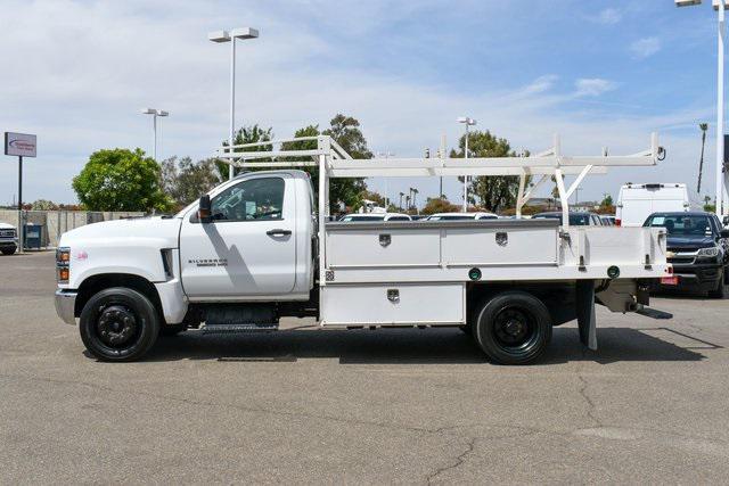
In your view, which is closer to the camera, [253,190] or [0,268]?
[253,190]

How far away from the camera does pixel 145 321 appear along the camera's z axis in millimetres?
8211

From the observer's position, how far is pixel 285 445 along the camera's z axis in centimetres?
544

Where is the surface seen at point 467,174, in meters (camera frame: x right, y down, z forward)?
(1.25, -0.83, 8.82)

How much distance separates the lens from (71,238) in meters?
8.27

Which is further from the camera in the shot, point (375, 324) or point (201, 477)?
point (375, 324)

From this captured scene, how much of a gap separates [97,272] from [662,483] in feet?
20.2

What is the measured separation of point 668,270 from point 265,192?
4.62m

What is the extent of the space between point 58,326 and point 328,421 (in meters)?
6.72

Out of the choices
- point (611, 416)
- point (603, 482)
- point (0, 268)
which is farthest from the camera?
point (0, 268)

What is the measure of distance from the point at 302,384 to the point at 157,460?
2.42 meters

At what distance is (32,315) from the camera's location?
1227cm

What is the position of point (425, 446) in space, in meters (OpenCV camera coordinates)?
(0.45, 1.52, 5.42)

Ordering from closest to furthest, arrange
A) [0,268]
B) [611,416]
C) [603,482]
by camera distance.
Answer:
[603,482] < [611,416] < [0,268]

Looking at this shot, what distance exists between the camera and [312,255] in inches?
329

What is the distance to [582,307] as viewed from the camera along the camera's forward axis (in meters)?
8.47

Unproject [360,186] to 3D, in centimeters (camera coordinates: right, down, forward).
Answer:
(-17, -244, 3122)

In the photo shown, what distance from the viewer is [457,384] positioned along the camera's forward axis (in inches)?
292

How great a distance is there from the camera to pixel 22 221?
109 feet

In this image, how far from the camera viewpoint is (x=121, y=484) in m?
4.68

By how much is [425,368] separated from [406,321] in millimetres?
595

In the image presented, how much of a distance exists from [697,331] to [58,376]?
864cm
